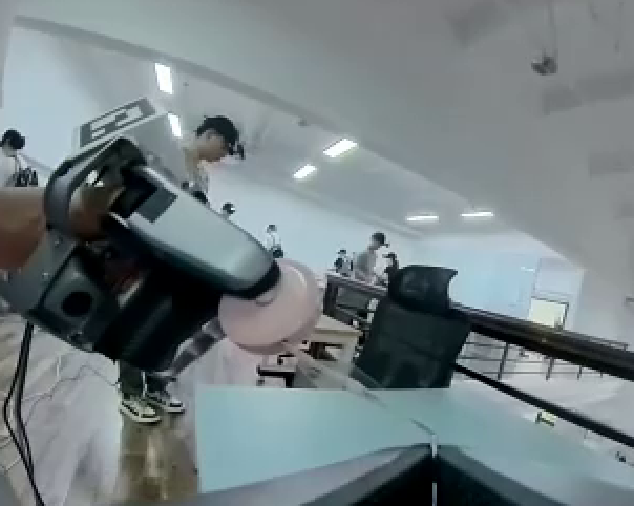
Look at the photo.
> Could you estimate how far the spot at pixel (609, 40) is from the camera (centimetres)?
Around 175.6 centimetres.
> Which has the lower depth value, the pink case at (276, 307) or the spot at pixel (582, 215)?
The pink case at (276, 307).
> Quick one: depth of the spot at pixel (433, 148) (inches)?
Depth: 115.0 inches.
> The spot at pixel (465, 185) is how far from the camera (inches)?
It's 122.9 inches away.
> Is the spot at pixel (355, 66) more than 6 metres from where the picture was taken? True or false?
False.
